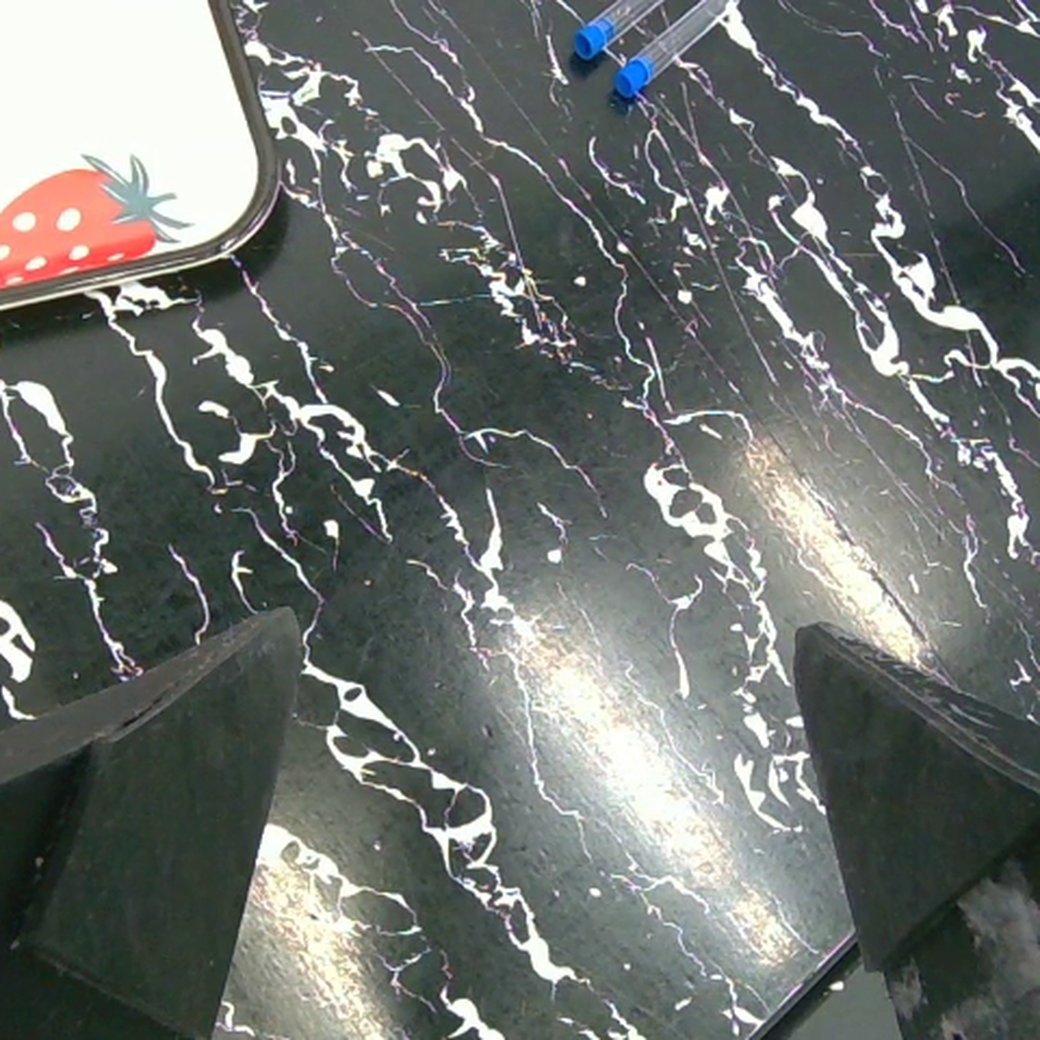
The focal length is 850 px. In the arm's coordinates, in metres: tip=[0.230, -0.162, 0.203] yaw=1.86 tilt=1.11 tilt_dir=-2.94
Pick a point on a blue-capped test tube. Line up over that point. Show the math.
Blue-capped test tube: at (661, 53)
Going straight down, the gripper lands at: (469, 691)
Error right in the picture ≈ 0.083 m
Error up in the picture ≈ 0.308 m
Picture right, in the arm's axes = (cos(yaw), sin(yaw)) = (cos(1.86), sin(1.86)) = (-0.285, 0.958)
Picture up, in the arm's axes = (-sin(yaw), cos(yaw)) = (-0.958, -0.285)
Move = error right · picture right + error up · picture up = 0.083 · (-0.285, 0.958) + 0.308 · (-0.958, -0.285) = (-0.319, -0.008) m
Goal = tip + move = (0.230, -0.162) + (-0.319, -0.008) = (-0.089, -0.170) m
Distance to move = √((-0.319)² + (-0.008)²) = 0.319 m
Already lined up (within 0.02 m)? 0.319 ≥ 0.02, so no
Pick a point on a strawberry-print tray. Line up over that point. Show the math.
Strawberry-print tray: at (66, 146)
Going straight down, the gripper lands at: (469, 691)
Error right in the picture ≈ -0.175 m
Error up in the picture ≈ 0.218 m
Picture right, in the arm's axes = (cos(yaw), sin(yaw)) = (cos(1.86), sin(1.86)) = (-0.285, 0.958)
Picture up, in the arm's axes = (-sin(yaw), cos(yaw)) = (-0.958, -0.285)
Move = error right · picture right + error up · picture up = -0.175 · (-0.285, 0.958) + 0.218 · (-0.958, -0.285) = (-0.159, -0.230) m
Goal = tip + move = (0.230, -0.162) + (-0.159, -0.230) = (0.071, -0.392) m
Distance to move = √((-0.159)² + (-0.230)²) = 0.280 m
Already lined up (within 0.02 m)? 0.280 ≥ 0.02, so no
